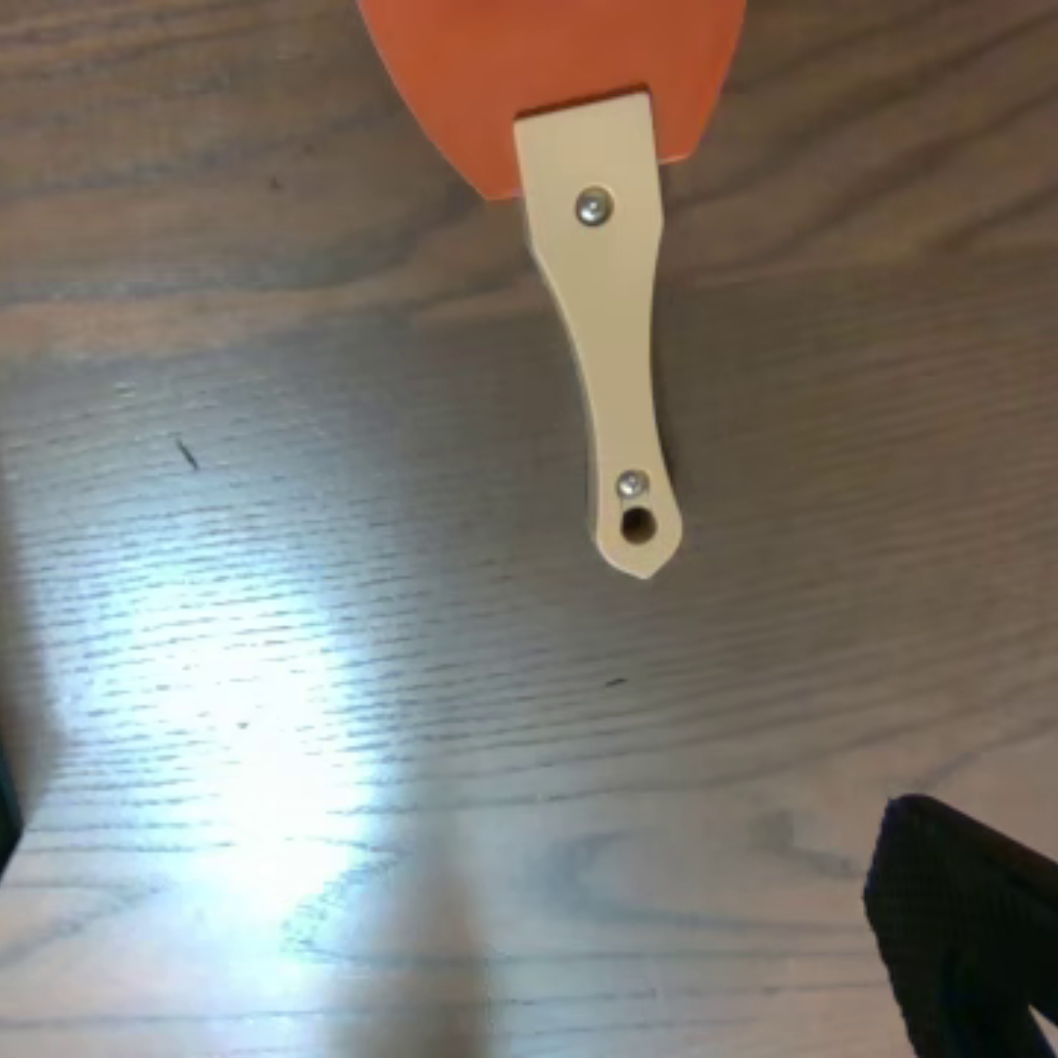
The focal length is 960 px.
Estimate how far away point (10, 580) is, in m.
0.288
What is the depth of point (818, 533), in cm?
28.7
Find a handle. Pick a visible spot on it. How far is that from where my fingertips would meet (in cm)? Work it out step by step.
Where the fingertips would meet: at (406, 875), depth ≈ 9.5 cm
Handle: at (583, 145), depth ≈ 23.2 cm
Ahead = object depth - fingertip depth = 23.2 - 9.5 = 13.7 cm
Right of the fingertips ≈ 4.3 cm
Down from the fingertips ≈ -12.8 cm
Straight-line distance = √(ahead² + right² + down²) = √(13.7² + 4.3² + (-12.8)²) = 19.2 cm
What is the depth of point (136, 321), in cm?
26.2
